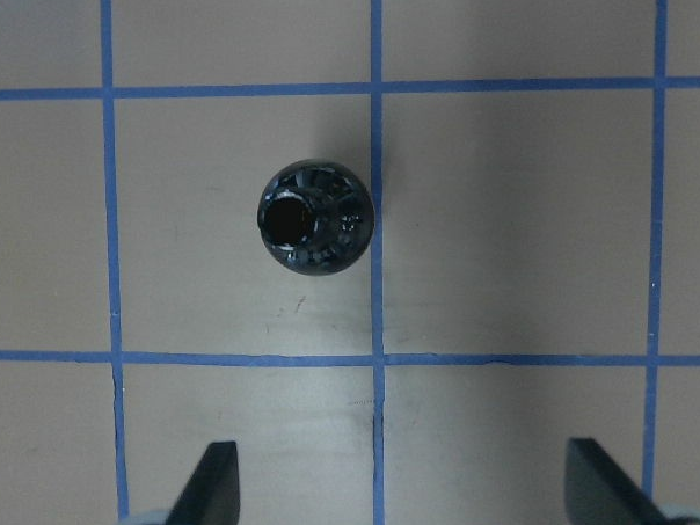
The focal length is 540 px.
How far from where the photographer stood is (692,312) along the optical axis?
0.463 m

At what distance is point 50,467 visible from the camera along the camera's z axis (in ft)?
1.683

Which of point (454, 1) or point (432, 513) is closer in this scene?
point (454, 1)

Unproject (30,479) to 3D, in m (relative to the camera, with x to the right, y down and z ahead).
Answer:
(-0.304, 0.207, 0.515)

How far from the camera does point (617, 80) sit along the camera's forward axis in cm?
45.1

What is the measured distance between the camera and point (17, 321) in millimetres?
503

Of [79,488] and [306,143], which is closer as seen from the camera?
[306,143]

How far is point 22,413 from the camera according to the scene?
1.675ft

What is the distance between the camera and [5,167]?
1.614 ft

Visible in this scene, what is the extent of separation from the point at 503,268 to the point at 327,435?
0.220 meters

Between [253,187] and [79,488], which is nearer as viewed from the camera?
[253,187]

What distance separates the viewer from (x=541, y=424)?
480mm

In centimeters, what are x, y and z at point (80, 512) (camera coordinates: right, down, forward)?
(-25.7, 23.9, 51.5)

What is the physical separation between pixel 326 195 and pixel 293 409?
0.257 m

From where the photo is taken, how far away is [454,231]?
18.53 inches

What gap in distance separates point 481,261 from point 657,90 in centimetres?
20.7

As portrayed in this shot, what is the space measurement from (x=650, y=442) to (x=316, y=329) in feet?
1.034

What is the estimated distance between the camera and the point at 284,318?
0.487m

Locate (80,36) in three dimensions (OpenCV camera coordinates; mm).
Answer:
(-240, -201, 477)

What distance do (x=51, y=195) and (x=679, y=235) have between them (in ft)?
1.836

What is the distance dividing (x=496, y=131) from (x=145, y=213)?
32.0cm
